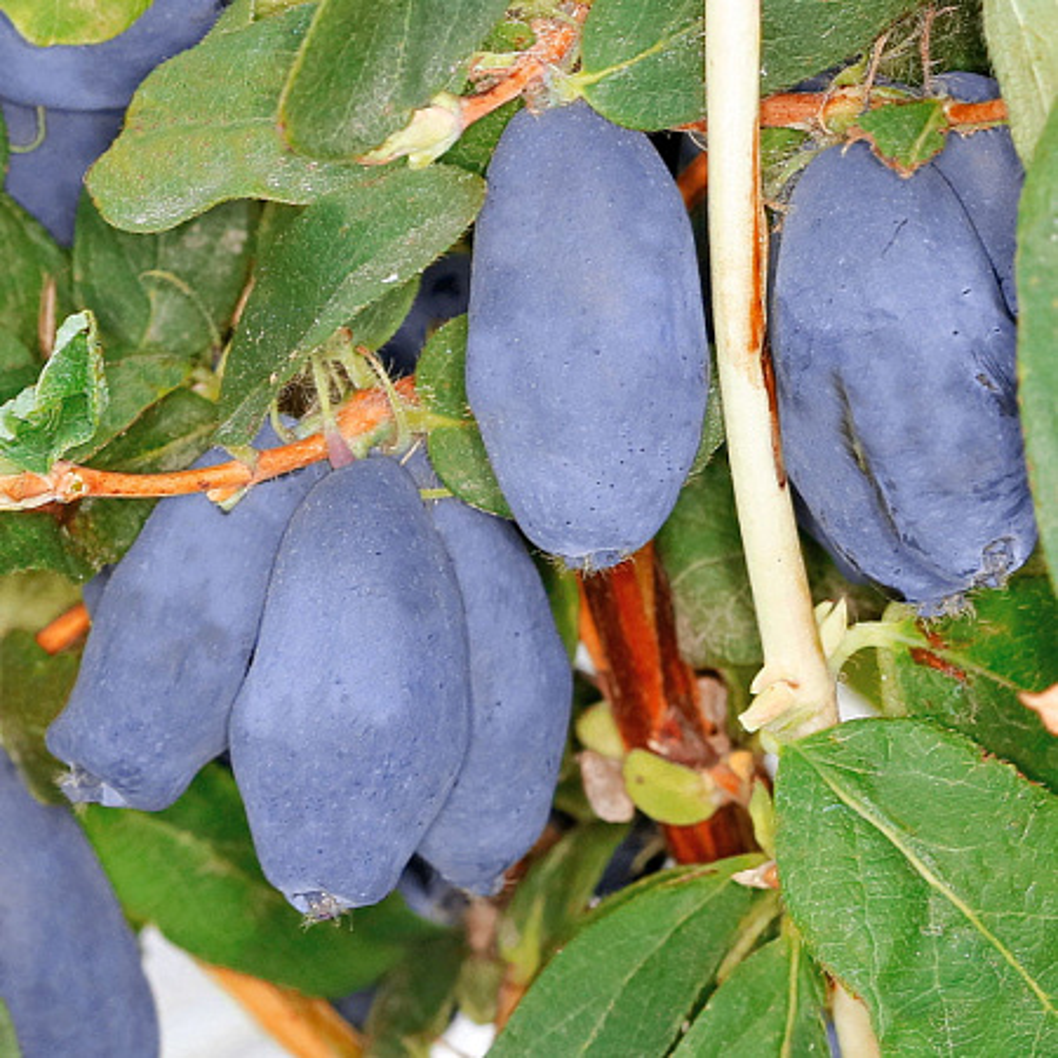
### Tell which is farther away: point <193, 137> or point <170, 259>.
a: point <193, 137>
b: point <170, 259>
b

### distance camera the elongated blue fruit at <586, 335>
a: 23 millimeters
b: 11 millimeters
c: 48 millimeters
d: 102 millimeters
d

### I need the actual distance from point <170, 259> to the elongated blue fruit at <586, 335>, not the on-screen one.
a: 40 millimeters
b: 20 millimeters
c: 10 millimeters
a

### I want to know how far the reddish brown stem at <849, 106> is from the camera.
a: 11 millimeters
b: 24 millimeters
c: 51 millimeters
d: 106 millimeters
d

